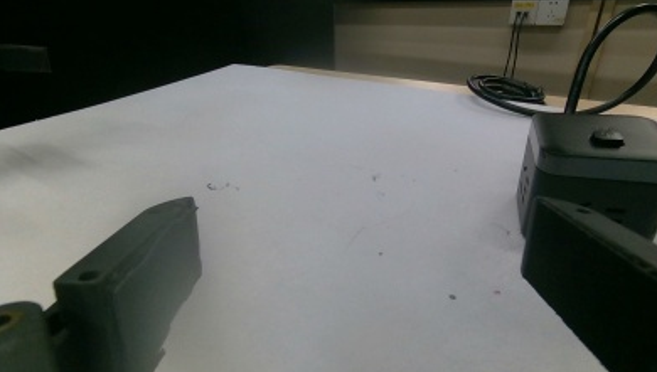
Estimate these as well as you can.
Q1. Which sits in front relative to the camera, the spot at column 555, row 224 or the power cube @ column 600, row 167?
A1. The spot at column 555, row 224.

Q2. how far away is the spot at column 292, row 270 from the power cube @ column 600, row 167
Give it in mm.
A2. 160 millimetres.

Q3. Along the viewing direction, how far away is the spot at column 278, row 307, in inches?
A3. 7.0 inches.

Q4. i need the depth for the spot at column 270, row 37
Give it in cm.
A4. 118.0 centimetres.

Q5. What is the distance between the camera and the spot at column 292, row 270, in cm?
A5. 20.2 centimetres.

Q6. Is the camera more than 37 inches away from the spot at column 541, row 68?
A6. Yes.

